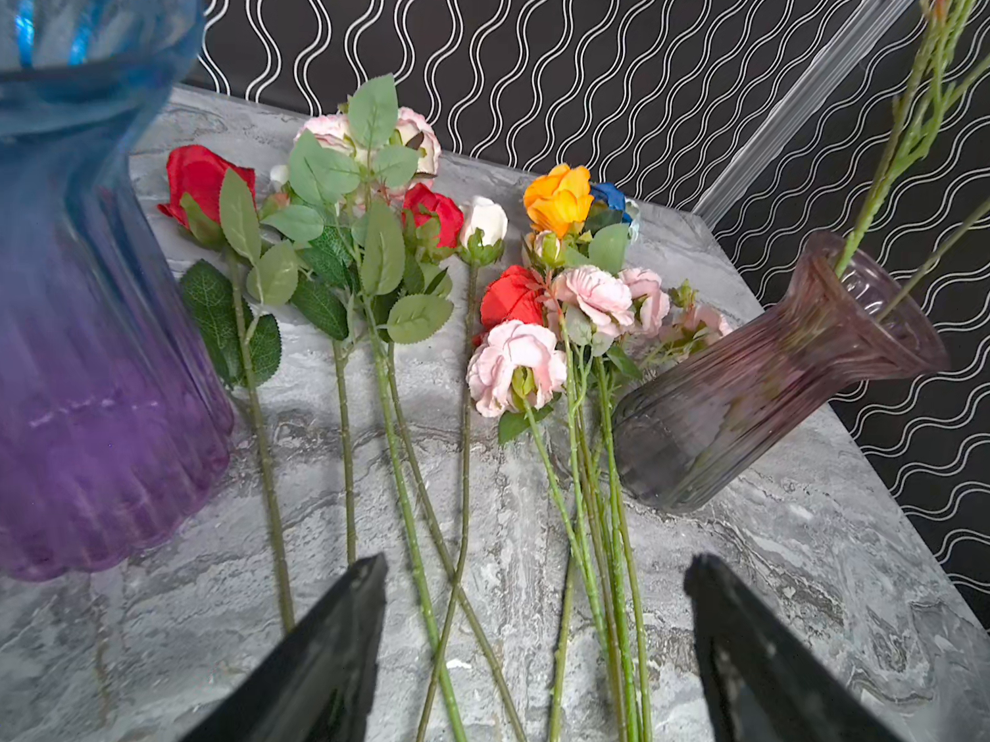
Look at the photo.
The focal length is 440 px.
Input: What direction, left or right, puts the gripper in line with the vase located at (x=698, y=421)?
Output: Right.
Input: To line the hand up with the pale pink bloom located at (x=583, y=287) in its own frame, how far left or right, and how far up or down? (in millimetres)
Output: Right: 36 millimetres, then down: 24 millimetres.
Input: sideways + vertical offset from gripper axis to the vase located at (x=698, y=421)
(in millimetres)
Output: Right: 115 millimetres, then down: 95 millimetres.
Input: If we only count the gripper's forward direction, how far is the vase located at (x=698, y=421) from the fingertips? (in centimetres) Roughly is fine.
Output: 20 centimetres.
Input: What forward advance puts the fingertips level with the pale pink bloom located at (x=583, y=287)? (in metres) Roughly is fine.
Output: 0.26 metres.
